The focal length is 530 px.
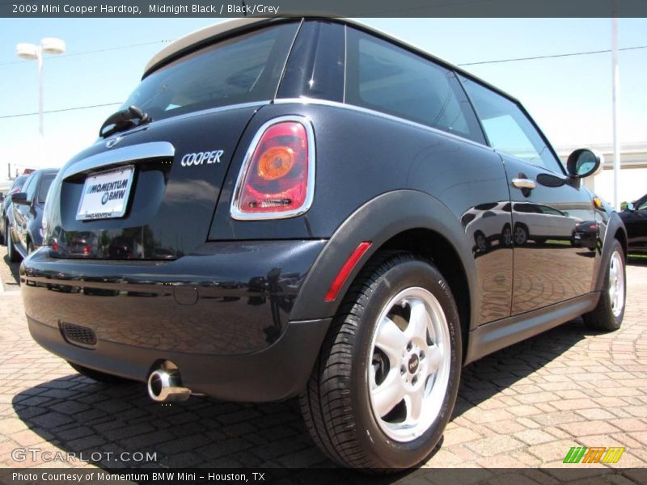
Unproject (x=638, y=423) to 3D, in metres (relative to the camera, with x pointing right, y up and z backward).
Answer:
(1.41, -0.81, -2.36)

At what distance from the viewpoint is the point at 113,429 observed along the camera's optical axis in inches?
92.7

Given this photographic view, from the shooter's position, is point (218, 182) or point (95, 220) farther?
point (95, 220)

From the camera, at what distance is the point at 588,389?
2836mm

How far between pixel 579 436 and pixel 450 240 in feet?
3.29

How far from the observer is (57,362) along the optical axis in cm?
356

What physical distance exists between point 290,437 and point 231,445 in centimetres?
25

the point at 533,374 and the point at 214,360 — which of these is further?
the point at 533,374

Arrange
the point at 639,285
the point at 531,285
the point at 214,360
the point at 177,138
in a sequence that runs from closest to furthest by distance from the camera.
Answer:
the point at 214,360
the point at 177,138
the point at 531,285
the point at 639,285

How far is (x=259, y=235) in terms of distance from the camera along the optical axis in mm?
1602

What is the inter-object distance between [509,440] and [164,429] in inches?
58.5

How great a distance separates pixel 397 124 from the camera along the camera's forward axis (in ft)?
6.72

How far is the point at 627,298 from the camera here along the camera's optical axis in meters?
6.02

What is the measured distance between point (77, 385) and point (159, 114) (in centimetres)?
176

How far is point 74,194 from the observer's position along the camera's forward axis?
2.29 metres

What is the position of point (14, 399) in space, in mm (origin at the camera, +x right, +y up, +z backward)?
(-1653, -843, -2820)

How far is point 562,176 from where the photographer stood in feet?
11.8

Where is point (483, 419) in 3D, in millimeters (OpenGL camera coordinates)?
(728, -810, -2400)

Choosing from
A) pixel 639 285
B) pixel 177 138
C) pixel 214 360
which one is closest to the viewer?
pixel 214 360

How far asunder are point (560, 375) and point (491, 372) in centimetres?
39

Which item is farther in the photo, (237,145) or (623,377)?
(623,377)

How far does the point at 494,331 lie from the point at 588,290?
4.83 feet

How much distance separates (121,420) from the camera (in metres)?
2.46
